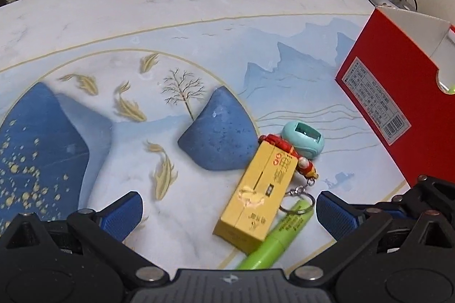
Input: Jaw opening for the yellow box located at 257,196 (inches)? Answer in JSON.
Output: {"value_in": 1.2}
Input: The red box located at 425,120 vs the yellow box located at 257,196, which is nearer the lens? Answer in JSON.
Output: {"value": "yellow box"}
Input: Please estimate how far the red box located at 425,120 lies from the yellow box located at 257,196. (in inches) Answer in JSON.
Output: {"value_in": 7.3}
